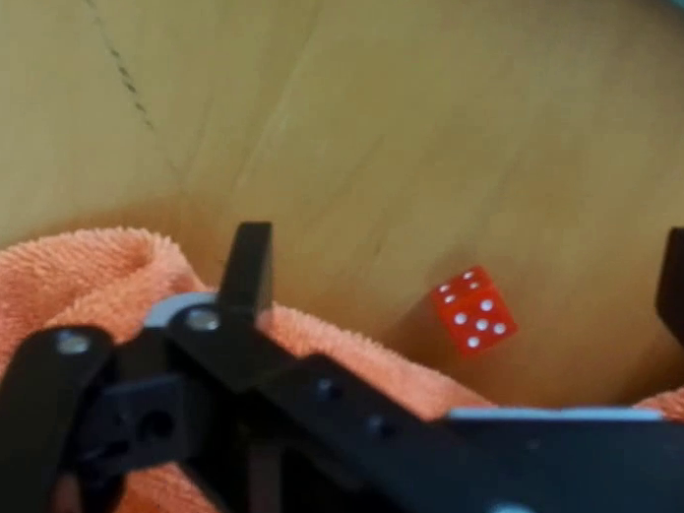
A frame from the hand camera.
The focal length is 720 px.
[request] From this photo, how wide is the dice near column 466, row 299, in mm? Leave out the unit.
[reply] 17
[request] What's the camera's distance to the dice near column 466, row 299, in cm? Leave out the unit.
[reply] 19.3
